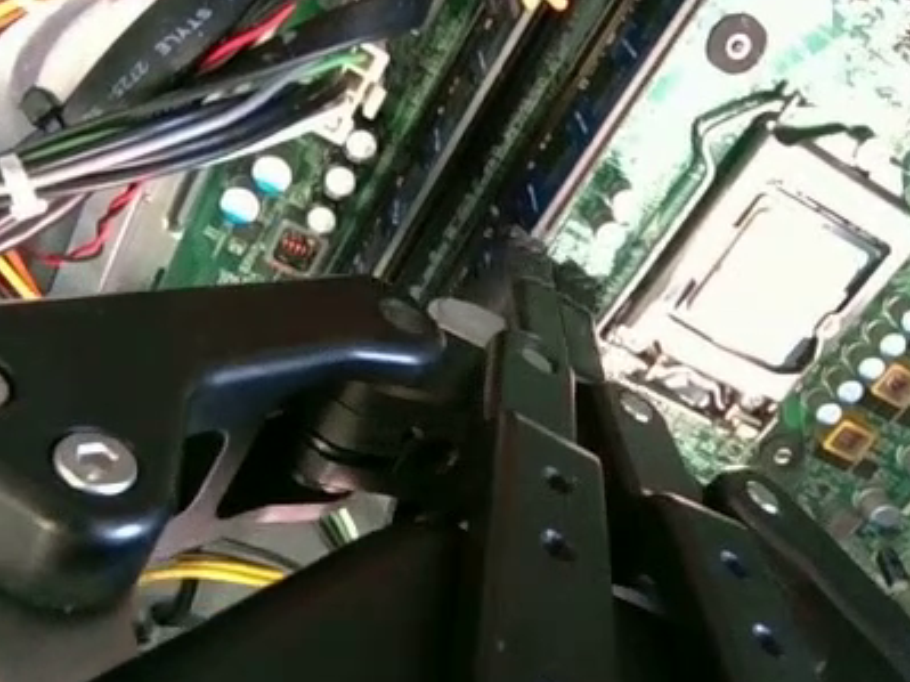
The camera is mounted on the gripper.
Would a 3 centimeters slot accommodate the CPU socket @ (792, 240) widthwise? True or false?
false

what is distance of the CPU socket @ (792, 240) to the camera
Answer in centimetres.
approximately 19.5 centimeters

